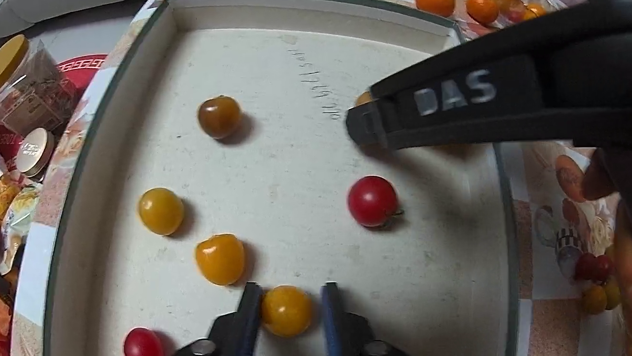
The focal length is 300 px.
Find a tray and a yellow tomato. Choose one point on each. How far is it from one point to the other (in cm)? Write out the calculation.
Tray: pixel (97, 157), depth ~ 12.6 cm
Yellow tomato: pixel (286, 311), depth ~ 11.2 cm
Gap in the image plane ~ 11.8 cm
Depth gap = 12.6 - 11.2 = 1.4 cm
Total distance = sqrt(gap in the image plane**2 + depth gap**2) = sqrt(11.8**2 + 1.4**2) = 11.9 cm
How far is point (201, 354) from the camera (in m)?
0.074
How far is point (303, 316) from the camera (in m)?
0.113
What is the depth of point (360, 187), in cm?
12.7
